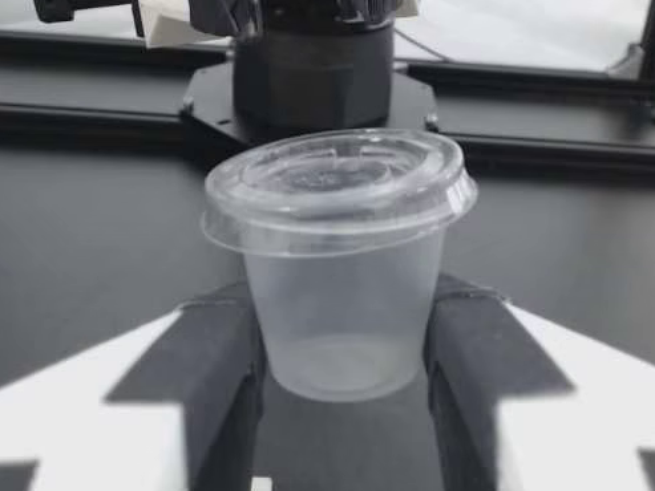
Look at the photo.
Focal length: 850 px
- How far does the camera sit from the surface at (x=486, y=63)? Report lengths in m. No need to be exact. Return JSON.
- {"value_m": 0.87}
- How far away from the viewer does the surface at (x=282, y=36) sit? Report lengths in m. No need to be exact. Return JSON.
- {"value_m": 0.59}
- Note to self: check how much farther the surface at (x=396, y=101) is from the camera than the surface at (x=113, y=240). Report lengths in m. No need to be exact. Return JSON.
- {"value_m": 0.15}
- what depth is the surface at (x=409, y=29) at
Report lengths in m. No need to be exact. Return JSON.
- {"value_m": 0.90}
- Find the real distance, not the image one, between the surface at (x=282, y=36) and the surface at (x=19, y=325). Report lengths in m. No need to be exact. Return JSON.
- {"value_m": 0.27}
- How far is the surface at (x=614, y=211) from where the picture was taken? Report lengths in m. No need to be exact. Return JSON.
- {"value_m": 0.58}
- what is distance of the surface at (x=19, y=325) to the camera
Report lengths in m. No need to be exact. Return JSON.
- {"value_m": 0.45}
